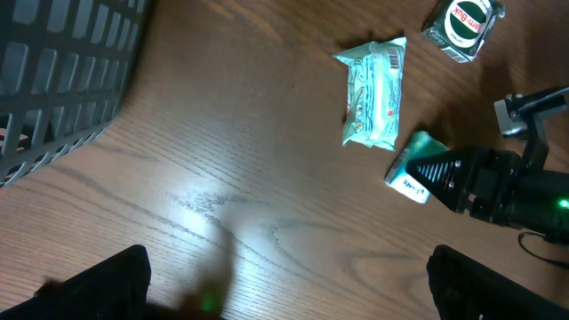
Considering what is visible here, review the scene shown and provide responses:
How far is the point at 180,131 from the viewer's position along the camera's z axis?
335mm

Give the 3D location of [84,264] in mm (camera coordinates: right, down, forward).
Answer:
(-256, 131, 362)

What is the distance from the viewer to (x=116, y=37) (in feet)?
0.755

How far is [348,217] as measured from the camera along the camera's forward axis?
0.375 metres

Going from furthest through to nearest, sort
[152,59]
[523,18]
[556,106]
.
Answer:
[523,18], [152,59], [556,106]

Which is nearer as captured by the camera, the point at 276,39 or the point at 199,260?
the point at 276,39

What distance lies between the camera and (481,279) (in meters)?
0.071

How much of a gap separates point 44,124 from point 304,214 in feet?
0.902

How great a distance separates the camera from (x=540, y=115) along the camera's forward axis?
26.8cm

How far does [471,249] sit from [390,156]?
18.6 cm

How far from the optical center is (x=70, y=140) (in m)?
0.216

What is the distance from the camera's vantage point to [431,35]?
0.317 metres

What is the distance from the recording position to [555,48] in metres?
0.347

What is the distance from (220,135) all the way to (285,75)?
0.340 feet

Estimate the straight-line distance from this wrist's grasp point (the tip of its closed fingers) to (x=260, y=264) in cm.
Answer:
30.5

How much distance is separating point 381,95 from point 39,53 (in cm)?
28.0

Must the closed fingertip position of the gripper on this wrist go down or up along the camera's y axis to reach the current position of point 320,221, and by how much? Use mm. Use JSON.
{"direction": "down", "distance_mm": 45}

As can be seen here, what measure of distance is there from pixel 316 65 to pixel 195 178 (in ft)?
0.642

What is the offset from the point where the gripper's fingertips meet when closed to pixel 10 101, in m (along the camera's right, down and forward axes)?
(-0.137, -0.063, 0.047)

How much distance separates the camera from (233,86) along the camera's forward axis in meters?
0.328

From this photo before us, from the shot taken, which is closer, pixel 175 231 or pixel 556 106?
pixel 556 106

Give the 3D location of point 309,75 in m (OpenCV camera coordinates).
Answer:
(0.026, -0.098, 0.332)

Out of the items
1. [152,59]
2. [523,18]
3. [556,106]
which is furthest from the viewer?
[523,18]

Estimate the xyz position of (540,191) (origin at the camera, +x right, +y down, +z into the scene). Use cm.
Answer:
(21.4, 2.6, 24.0)

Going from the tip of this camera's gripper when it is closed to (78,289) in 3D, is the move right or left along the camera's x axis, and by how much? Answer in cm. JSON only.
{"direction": "left", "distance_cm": 4.9}

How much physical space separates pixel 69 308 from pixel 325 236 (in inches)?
13.21
